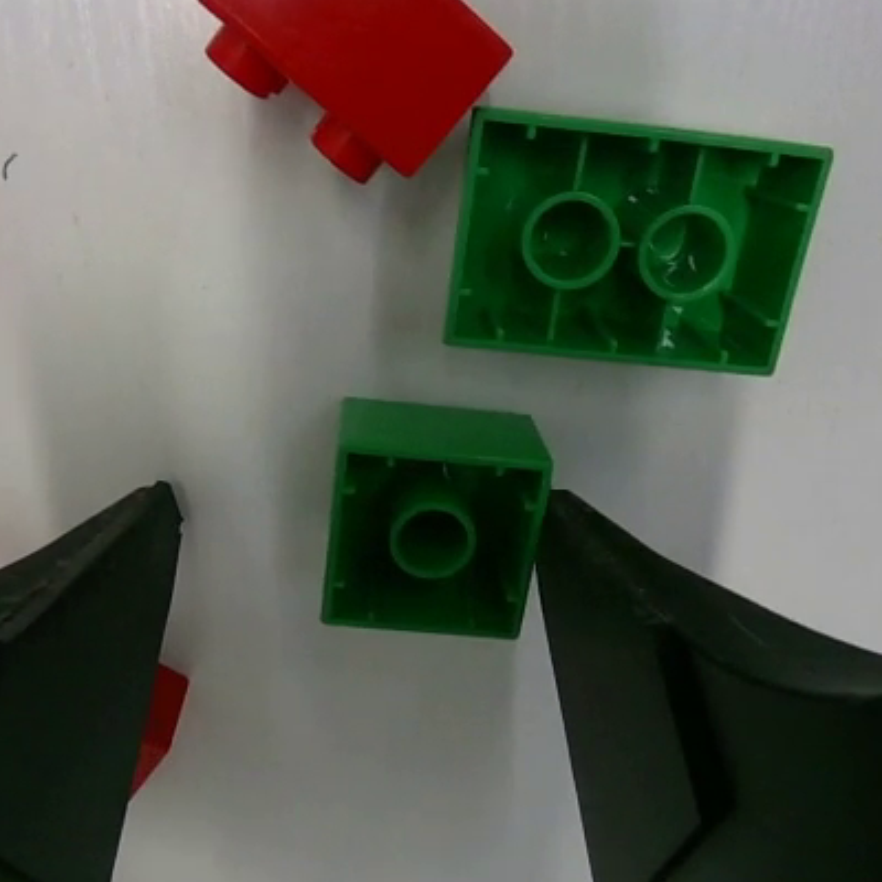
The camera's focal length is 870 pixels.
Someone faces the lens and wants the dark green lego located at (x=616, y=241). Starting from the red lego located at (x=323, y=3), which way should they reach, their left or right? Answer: left
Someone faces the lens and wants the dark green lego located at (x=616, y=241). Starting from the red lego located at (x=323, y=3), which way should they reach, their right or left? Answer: left
